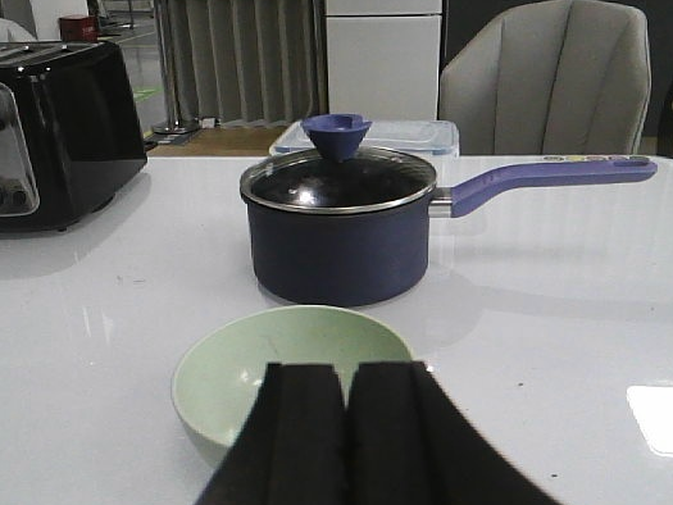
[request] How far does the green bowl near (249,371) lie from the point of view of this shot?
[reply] 16.3 inches
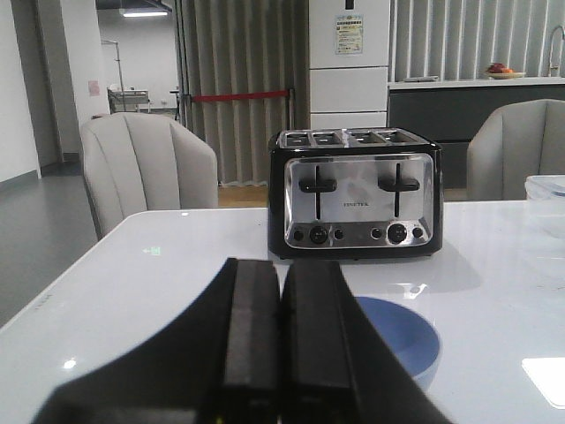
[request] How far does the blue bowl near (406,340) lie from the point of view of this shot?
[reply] 16.0 inches
